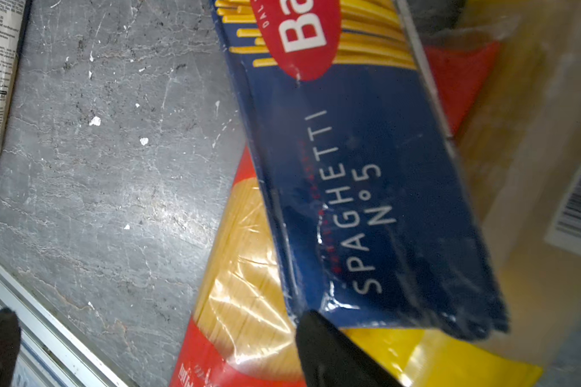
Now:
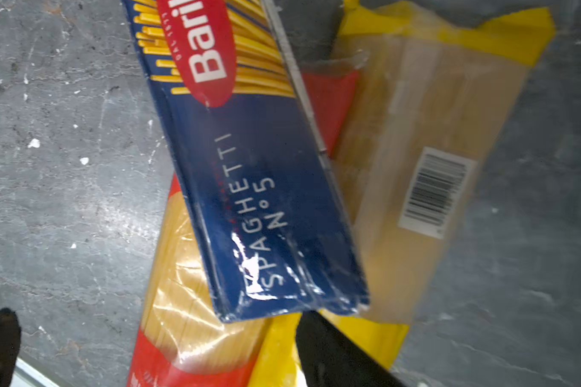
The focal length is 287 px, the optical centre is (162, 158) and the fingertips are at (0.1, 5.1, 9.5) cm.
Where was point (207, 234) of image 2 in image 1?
[284, 225]
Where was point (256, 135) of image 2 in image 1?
[360, 113]
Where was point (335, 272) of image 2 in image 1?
[460, 286]
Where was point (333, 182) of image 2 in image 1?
[462, 176]
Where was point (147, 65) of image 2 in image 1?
[225, 35]
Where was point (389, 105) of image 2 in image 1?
[545, 85]
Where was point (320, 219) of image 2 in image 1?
[443, 220]
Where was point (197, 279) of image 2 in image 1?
[262, 275]
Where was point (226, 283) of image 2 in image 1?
[304, 282]
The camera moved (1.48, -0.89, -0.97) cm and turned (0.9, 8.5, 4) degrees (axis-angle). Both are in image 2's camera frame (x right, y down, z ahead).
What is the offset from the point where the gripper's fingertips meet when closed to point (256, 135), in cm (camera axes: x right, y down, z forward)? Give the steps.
In image 1: (360, 113)
Lens distortion: small
Without the rotation = (360, 113) rotated by (-0.9, -8.5, -4) degrees = (299, 110)
Disparity in x = 299 − 256 = 43 px
Pixels from centre = 299 − 162 = 137 px
Depth = (focal length × move right − pixels from centre × move ahead) ÷ disparity = (287 × 1.48 − 137 × (-0.97)) ÷ 43 = (424.76 − (-132.89)) ÷ 43 = 557.65 ÷ 43 = 13.0 cm
Right of the camera = (x − centre x) × depth ÷ focal length = (256 − 162) × 13.0 ÷ 287 = 4.3 cm
Down from the camera = (y − centre y) × depth ÷ focal length = (135 − 158) × 13.0 ÷ 287 = -1.0 cm
From the fingertips = (right, down, depth) − fingertips = (4.3, -1.0, 13.0) − (0.1, 5.1, 9.5) = (4.2, -6.1, 3.5) cm
If I closed now, would that point be between the fingertips? no
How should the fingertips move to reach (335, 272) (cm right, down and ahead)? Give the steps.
In image 1: (460, 286)
Lens distortion: small
Without the rotation = (460, 286) rotated by (-0.9, -8.5, -4) degrees = (391, 258)
Disparity in x = 391 − 335 = 56 px
Pixels from centre = 391 − 162 = 229 px
Depth = (focal length × move right − pixels from centre × move ahead) ÷ disparity = (287 × 1.48 − 229 × (-0.97)) ÷ 56 = (424.76 − (-222.13)) ÷ 56 = 646.89 ÷ 56 = 11.6 cm
Right of the camera ≈ 7.0 cm
Down from the camera ≈ 4.3 cm
From the fingertips = (right, down, depth) − fingertips = (7.0, 4.3, 11.6) − (0.1, 5.1, 9.5) = (6.9, -0.8, 2.1) cm
If I closed now, would that point be between the fingertips? no
